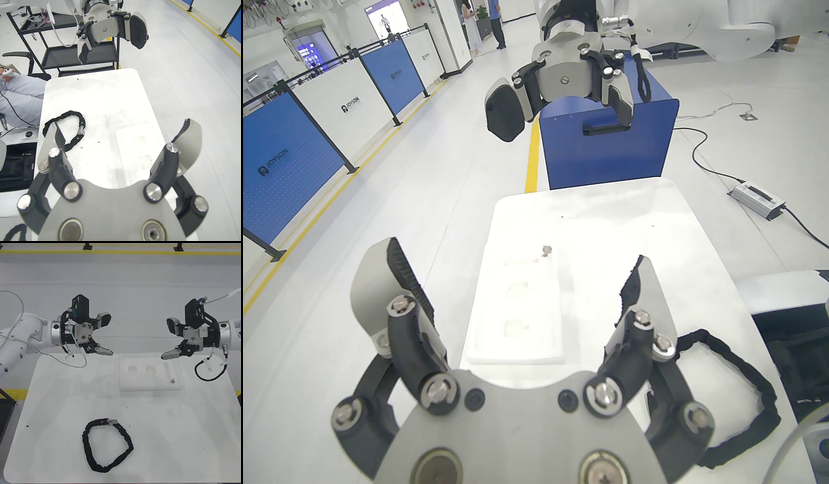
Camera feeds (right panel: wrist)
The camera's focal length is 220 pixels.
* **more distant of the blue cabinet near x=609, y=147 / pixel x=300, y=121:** pixel x=300, y=121
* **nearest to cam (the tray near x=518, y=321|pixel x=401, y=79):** the tray near x=518, y=321
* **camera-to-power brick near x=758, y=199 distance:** 4ft
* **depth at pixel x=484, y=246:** 5ft
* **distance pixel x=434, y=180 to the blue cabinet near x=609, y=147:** 7ft
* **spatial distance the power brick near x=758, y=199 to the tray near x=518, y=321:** 5ft
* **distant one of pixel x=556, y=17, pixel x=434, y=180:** pixel x=434, y=180
